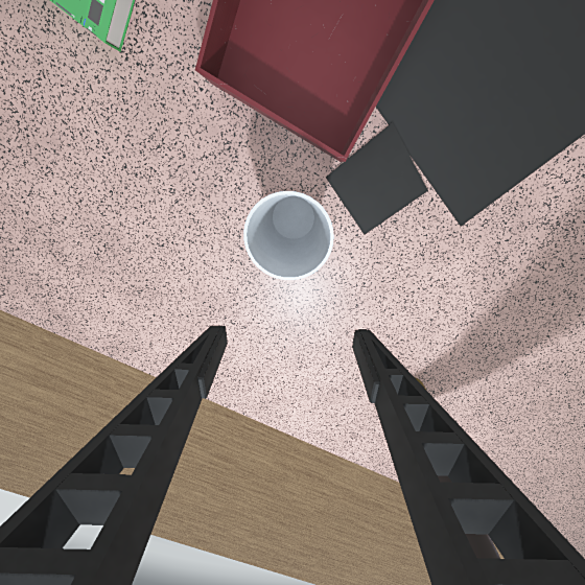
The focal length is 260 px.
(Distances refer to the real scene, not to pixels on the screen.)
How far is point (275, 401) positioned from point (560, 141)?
1.914 ft

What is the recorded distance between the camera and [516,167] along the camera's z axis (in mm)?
316

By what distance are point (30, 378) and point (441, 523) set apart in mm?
2768

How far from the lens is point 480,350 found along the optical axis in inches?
17.55

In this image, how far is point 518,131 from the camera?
29.9 cm

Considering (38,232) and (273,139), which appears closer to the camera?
(273,139)

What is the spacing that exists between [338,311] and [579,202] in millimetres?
342

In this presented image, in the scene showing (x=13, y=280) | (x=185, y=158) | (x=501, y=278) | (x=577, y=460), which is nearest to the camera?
(x=185, y=158)

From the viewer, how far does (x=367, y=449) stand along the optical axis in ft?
1.933

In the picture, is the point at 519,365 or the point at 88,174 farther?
the point at 519,365

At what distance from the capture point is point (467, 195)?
13.14 inches

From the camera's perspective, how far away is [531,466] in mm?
586

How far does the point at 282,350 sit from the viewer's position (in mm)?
468

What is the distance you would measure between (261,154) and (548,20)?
1.047 feet

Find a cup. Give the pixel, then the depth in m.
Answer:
(288, 235), 0.366 m

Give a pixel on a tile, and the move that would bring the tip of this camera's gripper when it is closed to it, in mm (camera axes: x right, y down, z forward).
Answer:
[377,180], offset (110, -163, 219)

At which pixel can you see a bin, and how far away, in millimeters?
[309,61], 278 millimeters

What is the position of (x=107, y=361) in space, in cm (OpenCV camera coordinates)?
(-129.1, 48.3, 178.1)

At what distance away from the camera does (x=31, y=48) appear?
0.944 feet

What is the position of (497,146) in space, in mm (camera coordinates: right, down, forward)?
(247, -175, 308)
